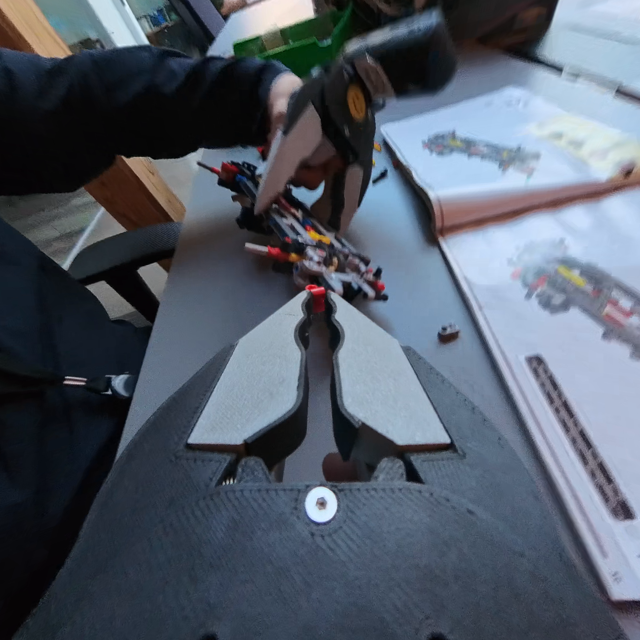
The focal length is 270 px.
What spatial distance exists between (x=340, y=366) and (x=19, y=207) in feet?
14.233

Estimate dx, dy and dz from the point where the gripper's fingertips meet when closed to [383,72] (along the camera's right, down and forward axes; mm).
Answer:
(53, -189, 68)

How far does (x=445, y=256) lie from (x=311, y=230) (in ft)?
0.406

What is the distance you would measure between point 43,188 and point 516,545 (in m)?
0.499

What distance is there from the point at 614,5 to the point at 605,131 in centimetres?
59.4

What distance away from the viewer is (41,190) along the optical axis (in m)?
0.326

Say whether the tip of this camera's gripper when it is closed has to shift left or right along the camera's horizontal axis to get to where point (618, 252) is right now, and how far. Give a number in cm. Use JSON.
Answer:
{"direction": "right", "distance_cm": 22.6}

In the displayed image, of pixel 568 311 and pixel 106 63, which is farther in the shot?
pixel 106 63

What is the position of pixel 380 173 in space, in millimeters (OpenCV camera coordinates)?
(79, -193, 353)

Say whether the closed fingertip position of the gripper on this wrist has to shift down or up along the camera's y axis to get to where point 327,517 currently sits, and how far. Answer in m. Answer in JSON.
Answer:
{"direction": "down", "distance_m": 0.052}

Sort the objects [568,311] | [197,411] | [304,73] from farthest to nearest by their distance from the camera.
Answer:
[304,73], [568,311], [197,411]

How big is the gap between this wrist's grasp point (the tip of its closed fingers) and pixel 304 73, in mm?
518

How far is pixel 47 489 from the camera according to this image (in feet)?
0.698

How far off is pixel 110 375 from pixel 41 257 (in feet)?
0.511

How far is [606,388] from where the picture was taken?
0.158 meters

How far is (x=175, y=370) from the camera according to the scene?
254 mm

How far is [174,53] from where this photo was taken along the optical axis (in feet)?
0.949

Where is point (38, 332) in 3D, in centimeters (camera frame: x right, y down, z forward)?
(-26.6, 1.2, 25.4)

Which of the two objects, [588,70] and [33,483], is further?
[588,70]

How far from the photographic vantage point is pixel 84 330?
0.980 feet

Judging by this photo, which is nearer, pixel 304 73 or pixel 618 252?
pixel 618 252

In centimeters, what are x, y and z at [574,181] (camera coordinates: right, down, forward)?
(22.1, -12.0, 23.3)

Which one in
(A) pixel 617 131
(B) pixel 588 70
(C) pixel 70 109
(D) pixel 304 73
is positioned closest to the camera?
(A) pixel 617 131

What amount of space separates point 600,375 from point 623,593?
4.08 inches

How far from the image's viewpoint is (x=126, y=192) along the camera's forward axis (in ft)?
2.987

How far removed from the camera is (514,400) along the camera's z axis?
0.552 feet

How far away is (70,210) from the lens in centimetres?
248.0
